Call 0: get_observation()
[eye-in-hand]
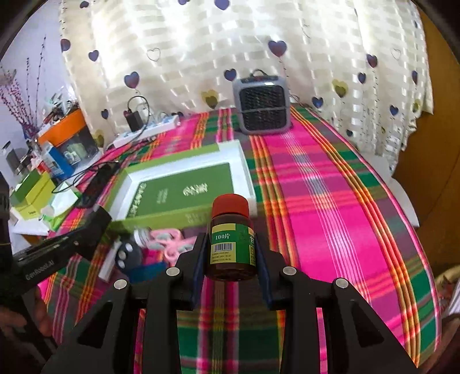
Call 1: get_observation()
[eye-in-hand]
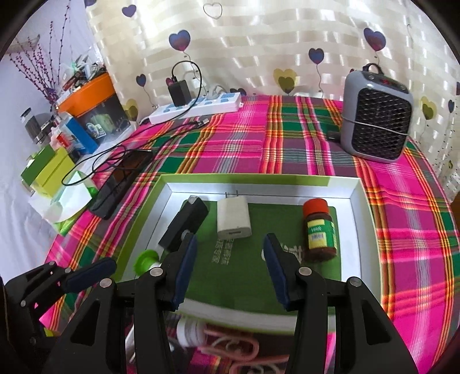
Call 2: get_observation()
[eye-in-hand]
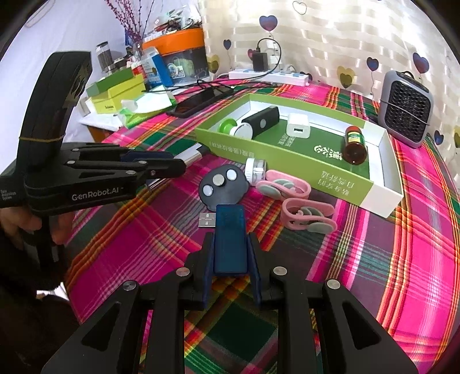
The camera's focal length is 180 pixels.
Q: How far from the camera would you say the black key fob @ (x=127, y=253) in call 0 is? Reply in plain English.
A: The black key fob @ (x=127, y=253) in call 0 sits about 18.9 cm away.
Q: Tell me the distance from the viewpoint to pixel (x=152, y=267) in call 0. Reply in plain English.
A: About 17.6 cm.
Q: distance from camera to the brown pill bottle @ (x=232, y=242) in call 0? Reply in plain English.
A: Estimated at 9.9 cm.
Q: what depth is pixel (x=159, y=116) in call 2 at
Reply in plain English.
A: Somewhere near 34.7 cm.
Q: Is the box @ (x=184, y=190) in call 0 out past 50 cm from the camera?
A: No.
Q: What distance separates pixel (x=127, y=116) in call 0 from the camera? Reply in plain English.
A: Maybe 48.8 cm.
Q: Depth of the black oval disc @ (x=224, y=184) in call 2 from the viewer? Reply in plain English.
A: Looks like 15.7 cm.
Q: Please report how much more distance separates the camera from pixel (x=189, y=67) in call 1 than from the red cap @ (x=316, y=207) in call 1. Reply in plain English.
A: Looks like 24.7 cm.
